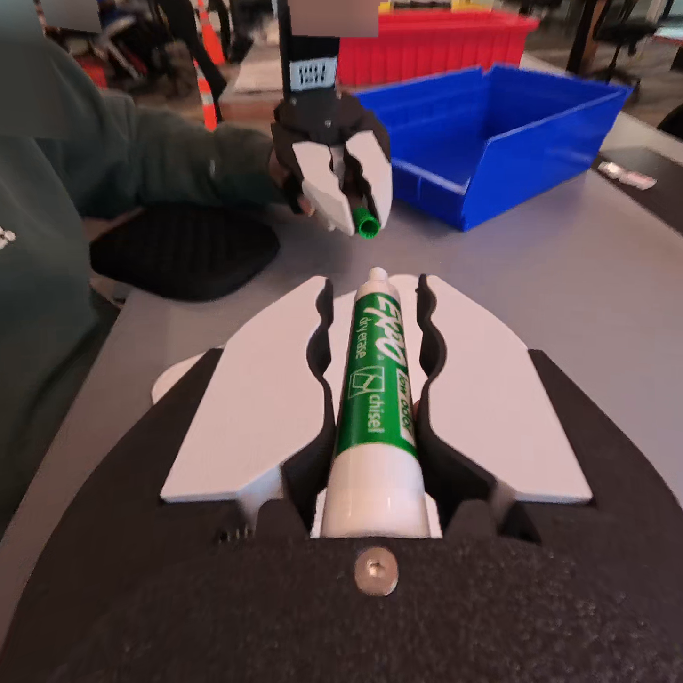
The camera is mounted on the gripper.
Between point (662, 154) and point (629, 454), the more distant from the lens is point (662, 154).
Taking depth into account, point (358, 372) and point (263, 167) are 34.5 centimetres apart.
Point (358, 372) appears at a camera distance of 9.0 centimetres.
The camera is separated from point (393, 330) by 10.5 centimetres.
